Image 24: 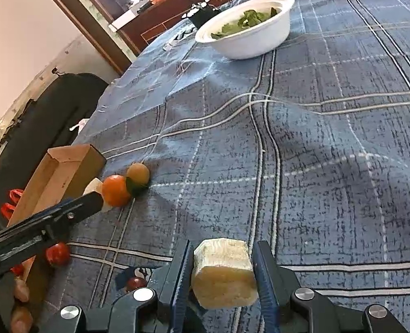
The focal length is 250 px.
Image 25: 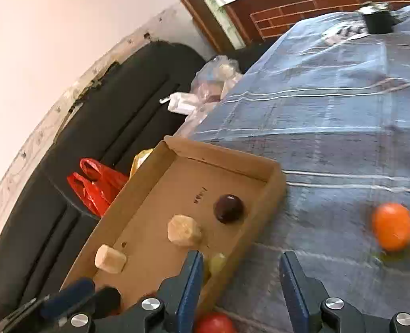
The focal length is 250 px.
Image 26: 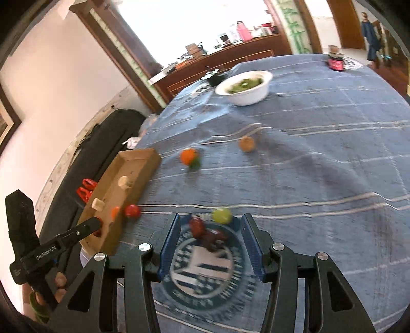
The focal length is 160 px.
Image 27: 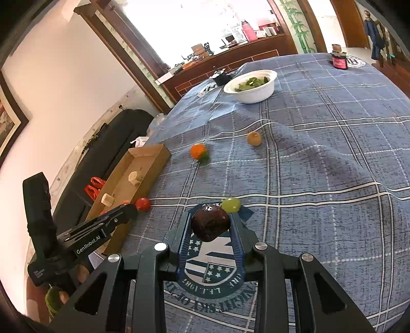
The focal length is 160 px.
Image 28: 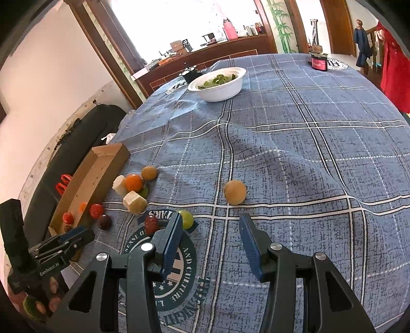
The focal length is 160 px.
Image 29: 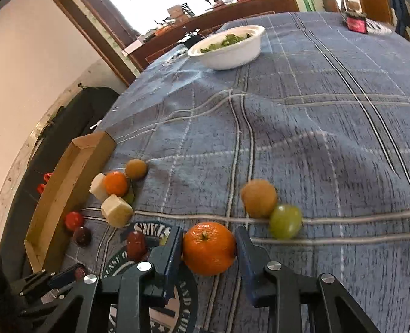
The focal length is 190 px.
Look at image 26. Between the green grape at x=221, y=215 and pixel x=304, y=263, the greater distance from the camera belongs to the green grape at x=221, y=215.
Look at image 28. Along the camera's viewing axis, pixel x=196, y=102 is 0.356 meters out.
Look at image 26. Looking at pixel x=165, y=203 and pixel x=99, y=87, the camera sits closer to pixel x=165, y=203.
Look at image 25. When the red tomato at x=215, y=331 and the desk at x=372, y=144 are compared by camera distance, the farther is the desk.
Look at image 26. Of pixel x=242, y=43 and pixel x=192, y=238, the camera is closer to pixel x=192, y=238.
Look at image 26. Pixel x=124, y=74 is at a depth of 1.242 meters.
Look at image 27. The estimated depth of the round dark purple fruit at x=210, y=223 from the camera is 0.112 meters.
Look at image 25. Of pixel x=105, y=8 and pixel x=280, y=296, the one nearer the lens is pixel x=280, y=296.
